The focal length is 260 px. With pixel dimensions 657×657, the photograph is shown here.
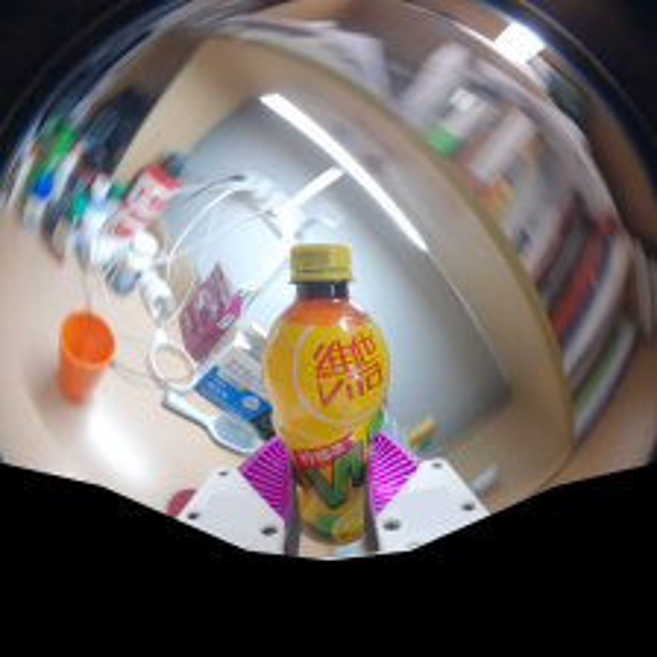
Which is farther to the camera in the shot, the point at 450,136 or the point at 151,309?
the point at 151,309

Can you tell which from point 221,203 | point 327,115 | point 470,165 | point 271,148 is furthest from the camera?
point 221,203

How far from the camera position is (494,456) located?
431mm

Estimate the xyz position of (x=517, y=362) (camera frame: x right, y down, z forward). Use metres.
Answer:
(0.329, 0.062, 0.357)

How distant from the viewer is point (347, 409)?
0.086 m

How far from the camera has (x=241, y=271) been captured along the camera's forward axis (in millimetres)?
599

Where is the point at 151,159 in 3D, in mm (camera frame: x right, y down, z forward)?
(-389, -363, 350)

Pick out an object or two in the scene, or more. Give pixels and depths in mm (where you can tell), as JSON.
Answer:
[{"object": "wooden table", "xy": [118, 441]}, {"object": "yellow-capped juice bottle", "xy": [329, 412], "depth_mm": 86}, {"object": "orange cup", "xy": [86, 353]}, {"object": "pale table", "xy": [148, 441], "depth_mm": 243}]

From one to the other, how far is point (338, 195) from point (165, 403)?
1.786 feet

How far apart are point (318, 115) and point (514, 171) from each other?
281mm

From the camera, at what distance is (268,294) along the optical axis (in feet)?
1.995

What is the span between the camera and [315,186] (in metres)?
0.326

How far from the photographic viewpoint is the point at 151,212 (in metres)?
0.392

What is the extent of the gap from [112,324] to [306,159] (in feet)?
1.775

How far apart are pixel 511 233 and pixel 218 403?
1.674 ft

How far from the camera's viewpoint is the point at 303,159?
0.519m

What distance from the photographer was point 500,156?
0.660 ft

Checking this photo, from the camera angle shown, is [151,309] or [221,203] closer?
[151,309]
